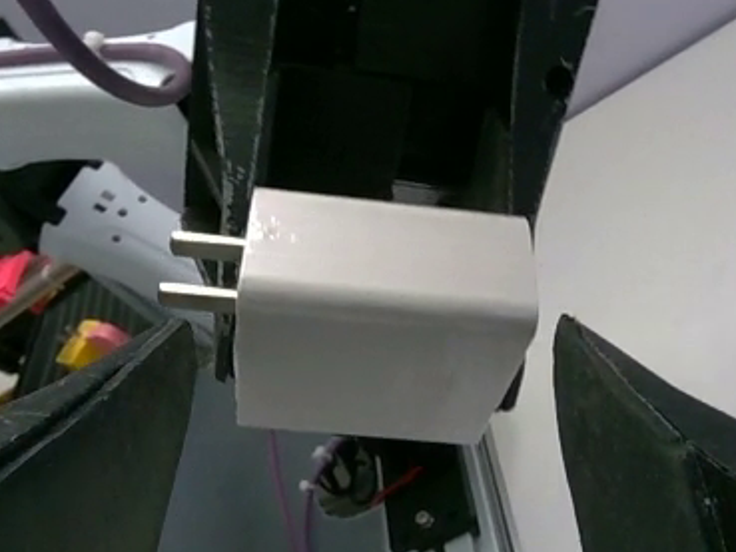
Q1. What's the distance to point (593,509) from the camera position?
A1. approximately 11.6cm

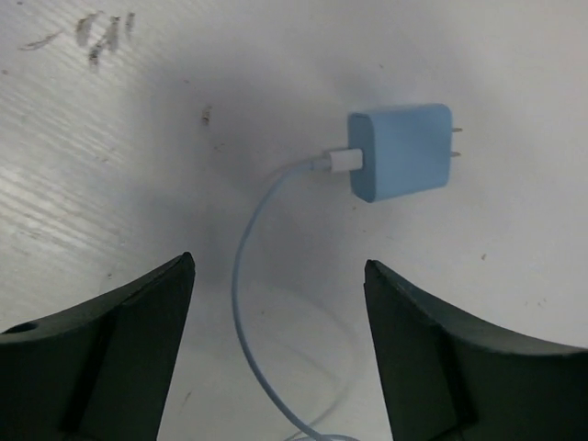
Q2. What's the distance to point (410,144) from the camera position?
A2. approximately 16.4cm

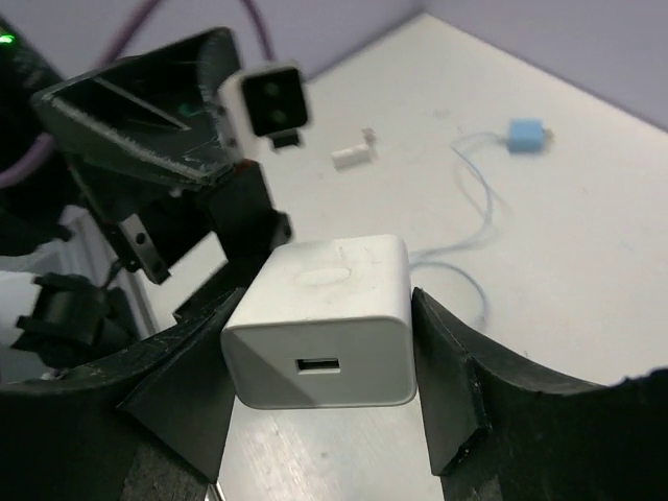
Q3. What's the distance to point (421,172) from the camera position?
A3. approximately 59.4cm

